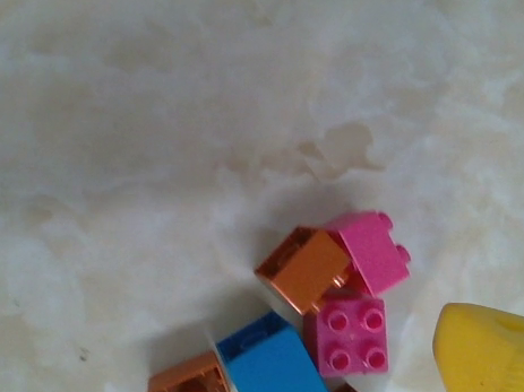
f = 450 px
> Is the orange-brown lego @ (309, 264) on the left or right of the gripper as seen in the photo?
Right.
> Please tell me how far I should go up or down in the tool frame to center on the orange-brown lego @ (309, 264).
Down by 4.7cm.
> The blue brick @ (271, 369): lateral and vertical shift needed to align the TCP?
Right by 2.3cm, down by 7.9cm.
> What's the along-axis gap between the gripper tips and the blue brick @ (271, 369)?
About 5.2cm.
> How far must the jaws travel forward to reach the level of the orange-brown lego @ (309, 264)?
About 7.7cm.
